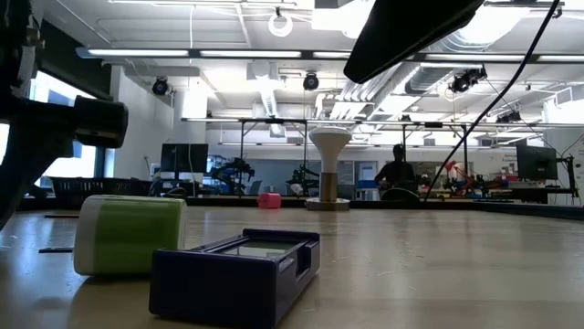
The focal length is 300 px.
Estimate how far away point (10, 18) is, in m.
0.151
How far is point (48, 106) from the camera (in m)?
0.207
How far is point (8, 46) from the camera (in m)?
0.163
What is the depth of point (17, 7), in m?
0.153
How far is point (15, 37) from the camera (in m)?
0.155
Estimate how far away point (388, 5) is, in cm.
15.4
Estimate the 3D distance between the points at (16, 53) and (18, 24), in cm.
4.5
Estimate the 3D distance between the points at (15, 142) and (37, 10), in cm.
7.8
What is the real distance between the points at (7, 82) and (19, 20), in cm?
5.4
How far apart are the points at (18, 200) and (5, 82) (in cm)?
7.5
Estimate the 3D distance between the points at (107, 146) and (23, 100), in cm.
6.1
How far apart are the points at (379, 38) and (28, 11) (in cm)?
18.5
